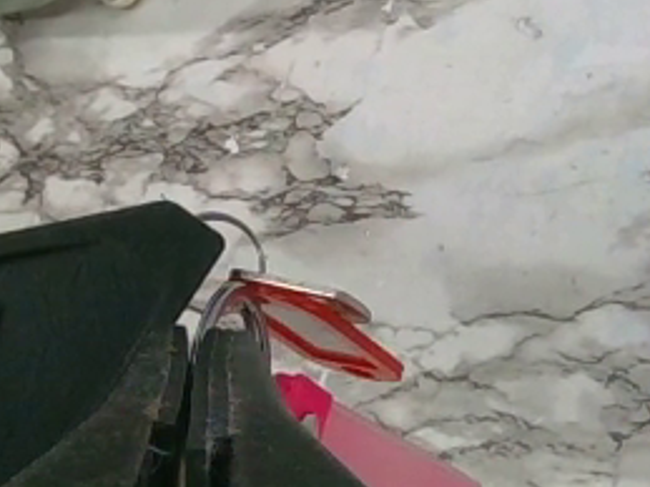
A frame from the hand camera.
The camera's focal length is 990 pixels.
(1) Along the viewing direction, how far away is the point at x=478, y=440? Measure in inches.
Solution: Approximately 12.9 inches.
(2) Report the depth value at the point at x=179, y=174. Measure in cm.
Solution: Approximately 42.2 centimetres.
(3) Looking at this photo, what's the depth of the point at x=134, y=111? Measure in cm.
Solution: Approximately 44.7 centimetres.
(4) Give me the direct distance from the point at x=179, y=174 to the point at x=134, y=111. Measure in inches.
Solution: Approximately 1.8 inches.
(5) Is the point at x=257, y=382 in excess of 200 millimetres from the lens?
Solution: No.
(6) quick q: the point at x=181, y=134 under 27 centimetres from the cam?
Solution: No.
